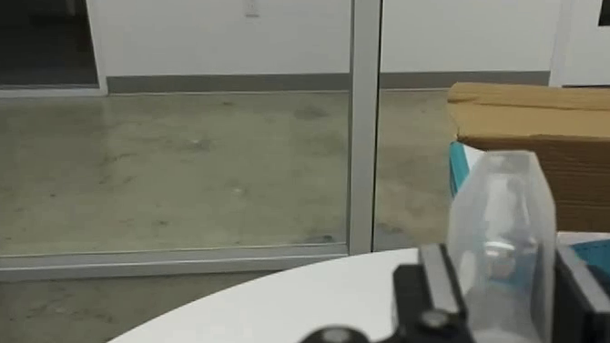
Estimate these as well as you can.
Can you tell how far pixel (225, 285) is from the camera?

1.86 meters

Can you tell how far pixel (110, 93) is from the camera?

2.03 meters

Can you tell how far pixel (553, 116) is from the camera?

0.58 meters

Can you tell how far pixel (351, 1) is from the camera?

1.62 meters

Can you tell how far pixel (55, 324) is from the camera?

1.73 meters

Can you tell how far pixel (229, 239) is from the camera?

2.03 meters

